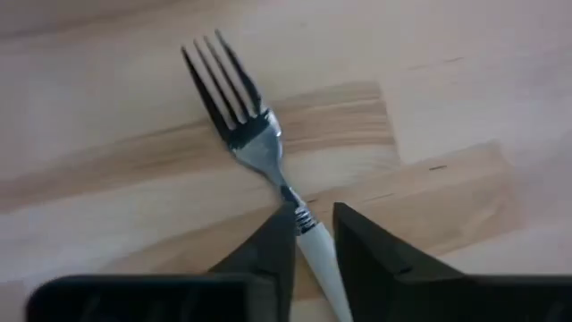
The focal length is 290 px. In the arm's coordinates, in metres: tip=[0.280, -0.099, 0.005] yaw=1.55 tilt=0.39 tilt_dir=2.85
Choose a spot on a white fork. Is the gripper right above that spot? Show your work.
White fork: at (259, 148)
Spot straight below the gripper: (307, 208)
Offset right in the picture ≈ -0.021 m
Offset up in the picture ≈ 0.026 m
Picture right, in the arm's axes = (cos(yaw), sin(yaw)) = (cos(1.55), sin(1.55)) = (0.021, 1.000)
Picture up, in the arm's axes = (-sin(yaw), cos(yaw)) = (-1.000, 0.021)
Move = offset right × picture right + offset up × picture up = -0.021 × (0.021, 1.000) + 0.026 × (-1.000, 0.021) = (-0.026, -0.020) m
Target = tip + move = (0.280, -0.099) + (-0.026, -0.020) = (0.254, -0.119) m
Distance to move = √((-0.026)² + (-0.020)²) = 0.033 m
Lined up (within 0.02 m)? 0.033 ≥ 0.02, so no
